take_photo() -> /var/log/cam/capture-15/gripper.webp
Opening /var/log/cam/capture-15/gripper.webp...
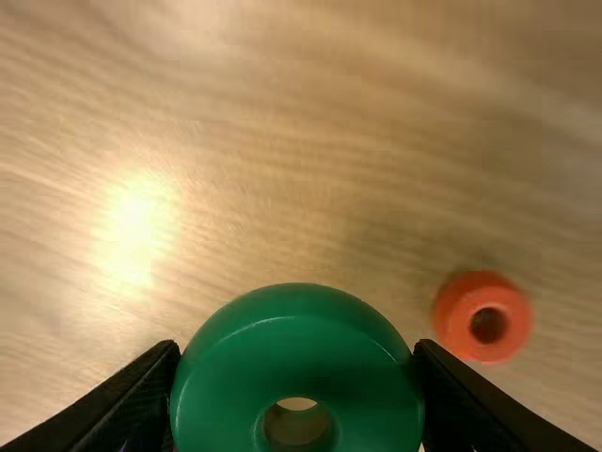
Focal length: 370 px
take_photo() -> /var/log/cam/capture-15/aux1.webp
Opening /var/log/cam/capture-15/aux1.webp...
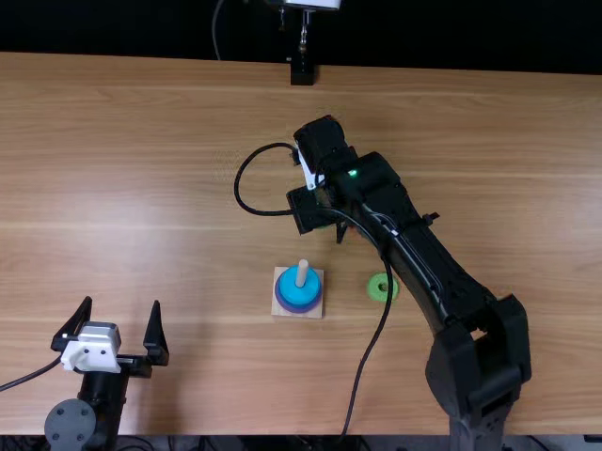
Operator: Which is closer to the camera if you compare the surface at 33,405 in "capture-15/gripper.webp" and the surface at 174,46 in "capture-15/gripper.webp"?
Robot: The surface at 174,46 in "capture-15/gripper.webp".
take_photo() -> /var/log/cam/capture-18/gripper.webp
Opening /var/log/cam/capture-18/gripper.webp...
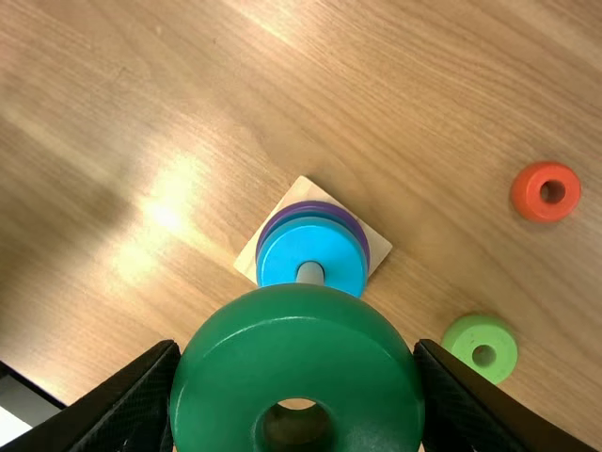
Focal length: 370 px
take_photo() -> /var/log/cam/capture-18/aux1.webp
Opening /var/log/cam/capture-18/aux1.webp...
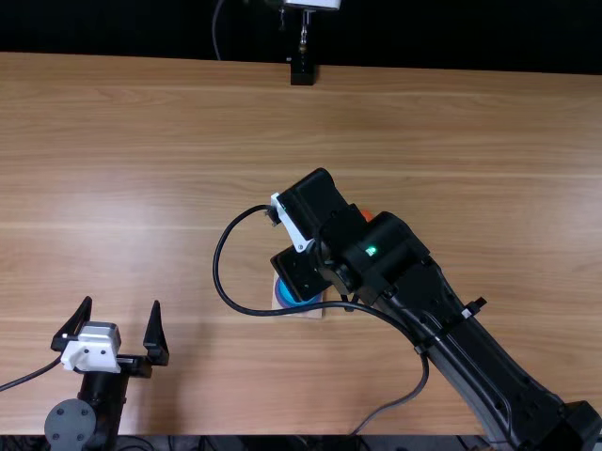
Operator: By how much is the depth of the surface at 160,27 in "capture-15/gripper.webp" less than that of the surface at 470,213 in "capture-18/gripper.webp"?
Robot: 110 mm.
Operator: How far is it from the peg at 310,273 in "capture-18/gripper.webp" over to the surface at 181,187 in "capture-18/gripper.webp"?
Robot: Roughly 144 mm.
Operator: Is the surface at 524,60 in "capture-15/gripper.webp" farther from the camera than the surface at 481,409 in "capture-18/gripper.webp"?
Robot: Yes.
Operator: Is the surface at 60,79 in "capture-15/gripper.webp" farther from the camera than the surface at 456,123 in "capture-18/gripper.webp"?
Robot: No.
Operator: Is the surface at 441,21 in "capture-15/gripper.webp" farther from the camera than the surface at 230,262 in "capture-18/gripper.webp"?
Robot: No.
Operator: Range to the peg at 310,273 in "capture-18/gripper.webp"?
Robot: Roughly 189 mm.
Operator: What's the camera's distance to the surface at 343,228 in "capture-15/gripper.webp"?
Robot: Roughly 176 mm.
